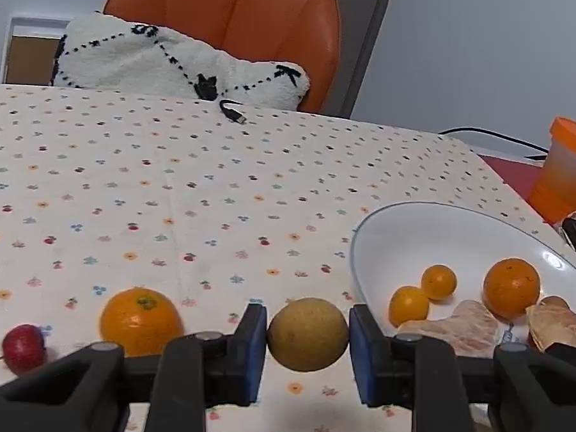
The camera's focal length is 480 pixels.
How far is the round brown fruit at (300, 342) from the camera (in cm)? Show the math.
True size: about 2.5 cm
Endpoints: (280, 363), (336, 307)
Size in the image = sqrt((336 - 280)^2 + (363 - 307)^2) = 79 px
Depth = focal length * true size / size in the image = 480 * 2.5 / 79 = 15.2 cm
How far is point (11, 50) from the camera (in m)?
1.315
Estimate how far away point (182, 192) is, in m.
0.347
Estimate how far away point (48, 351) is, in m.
0.196
